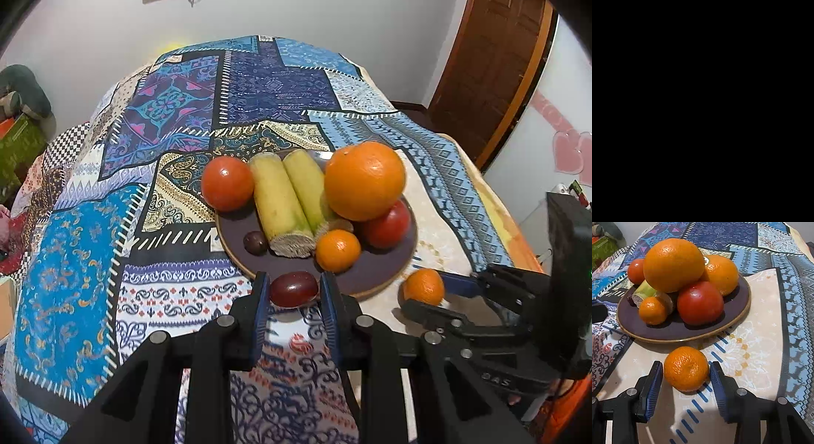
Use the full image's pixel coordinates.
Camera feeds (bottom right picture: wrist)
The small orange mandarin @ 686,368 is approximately 4 cm in width.
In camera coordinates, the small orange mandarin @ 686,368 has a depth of 10 cm.
